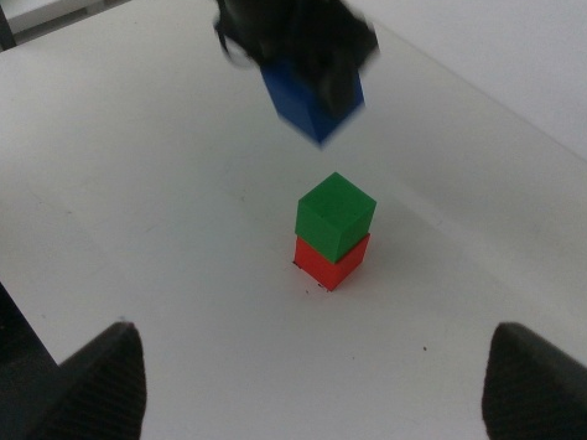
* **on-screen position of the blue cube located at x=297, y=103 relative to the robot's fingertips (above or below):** above
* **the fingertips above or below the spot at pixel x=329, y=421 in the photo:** above
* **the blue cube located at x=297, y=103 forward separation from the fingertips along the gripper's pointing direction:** 28.7 centimeters
